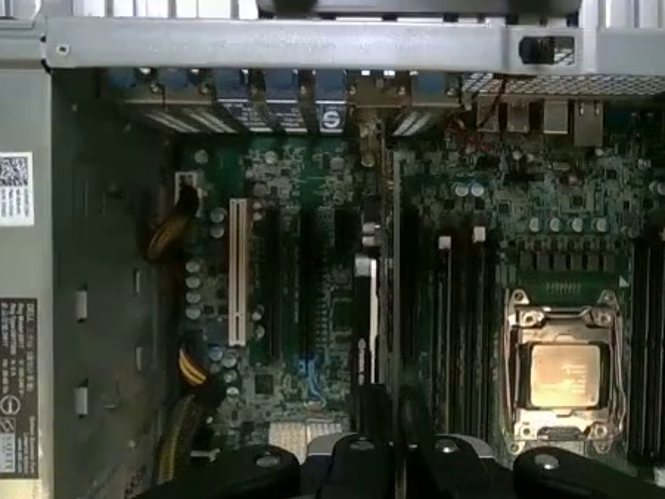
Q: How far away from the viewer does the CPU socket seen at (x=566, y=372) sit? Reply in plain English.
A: 35.2 centimeters from the camera.
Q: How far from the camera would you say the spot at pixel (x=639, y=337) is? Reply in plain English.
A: Around 35.6 centimeters.
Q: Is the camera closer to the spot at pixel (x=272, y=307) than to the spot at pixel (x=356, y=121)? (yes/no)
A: no
